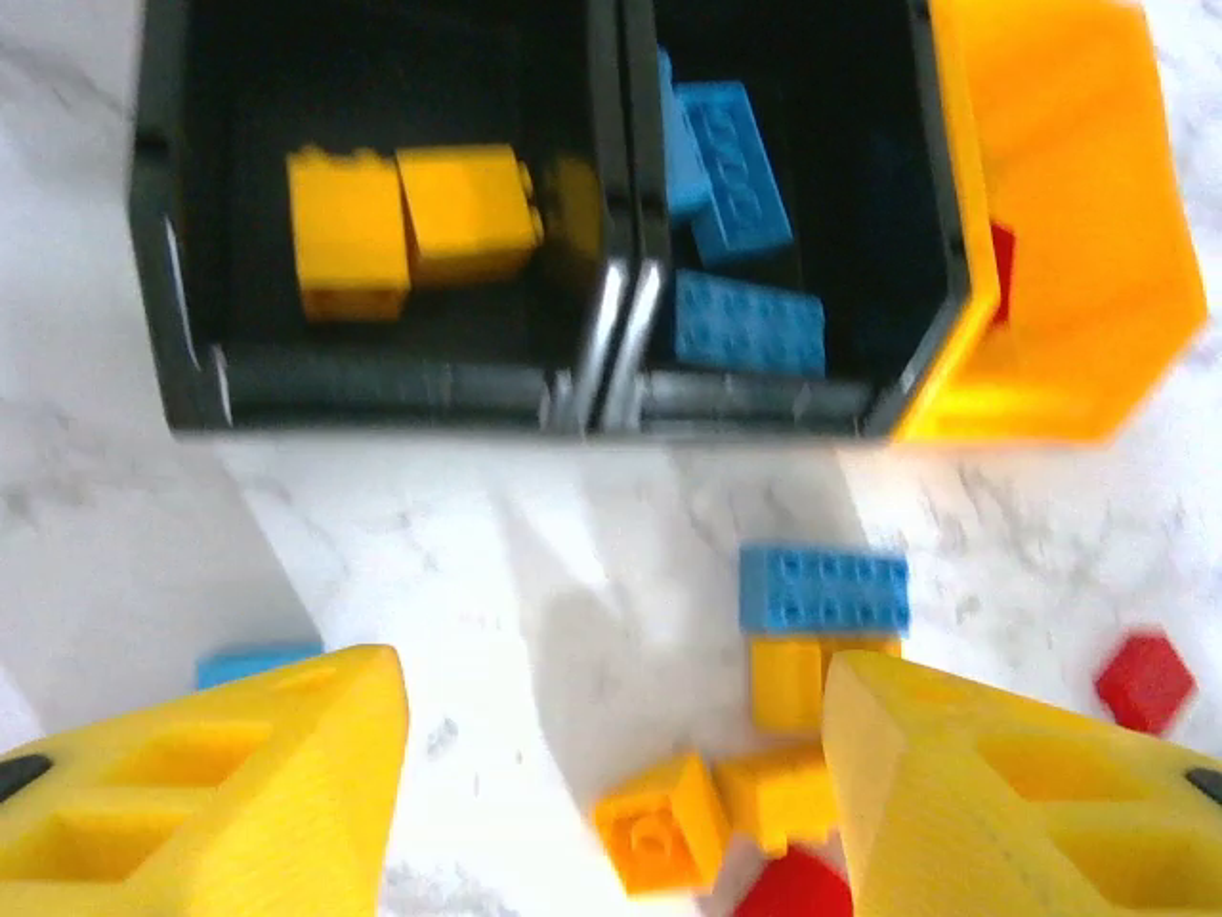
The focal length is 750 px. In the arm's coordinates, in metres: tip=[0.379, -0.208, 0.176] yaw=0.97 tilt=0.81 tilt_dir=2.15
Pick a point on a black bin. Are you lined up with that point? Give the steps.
Black bin: at (860, 220)
Going straight down, the gripper lands at: (434, 645)
Error right in the picture: about 0.144 m
Error up in the picture: about 0.158 m
Picture right, in the arm's axes = (cos(yaw), sin(yaw)) = (cos(0.97), sin(0.97)) = (0.565, 0.825)
Picture up, in the arm's axes = (-sin(yaw), cos(yaw)) = (-0.825, 0.565)
Move = error right * picture right + error up * picture up = 0.144 * (0.565, 0.825) + 0.158 * (-0.825, 0.565) = (-0.049, 0.208) m
Target = tip + move = (0.379, -0.208) + (-0.049, 0.208) = (0.330, 0.000) m
Length of the move = sqrt((-0.049)^2 + 0.208^2) = 0.214 m
Lined up (within 0.02 m)? 0.214 >= 0.02, so no
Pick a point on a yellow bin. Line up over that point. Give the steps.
Yellow bin: at (1058, 213)
Going straight down, the gripper lands at: (434, 645)
Error right in the picture: about 0.255 m
Error up in the picture: about 0.185 m
Picture right, in the arm's axes = (cos(yaw), sin(yaw)) = (cos(0.97), sin(0.97)) = (0.565, 0.825)
Picture up, in the arm's axes = (-sin(yaw), cos(yaw)) = (-0.825, 0.565)
Move = error right * picture right + error up * picture up = 0.255 * (0.565, 0.825) + 0.185 * (-0.825, 0.565) = (-0.009, 0.315) m
Target = tip + move = (0.379, -0.208) + (-0.009, 0.315) = (0.370, 0.107) m
Length of the move = sqrt((-0.009)^2 + 0.315^2) = 0.315 m
Lined up before the move (within 0.02 m)? 0.315 >= 0.02, so no
